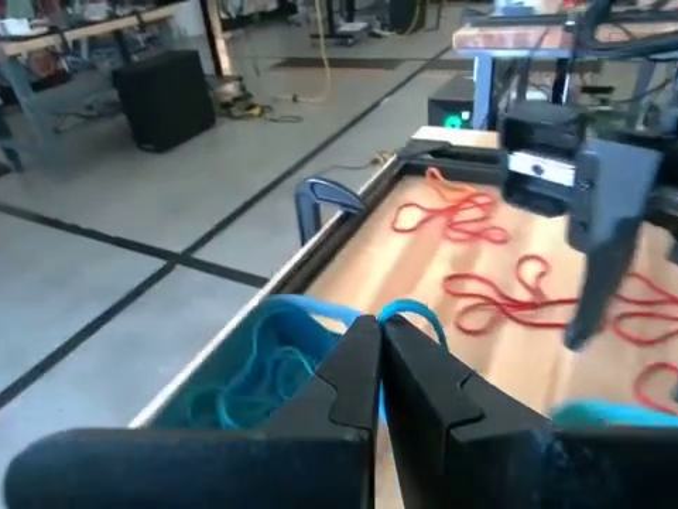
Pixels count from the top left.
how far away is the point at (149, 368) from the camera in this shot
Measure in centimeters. Around 155.7 centimeters
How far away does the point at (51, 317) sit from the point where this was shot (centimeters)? Around 184.0 centimeters
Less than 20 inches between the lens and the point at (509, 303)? Yes
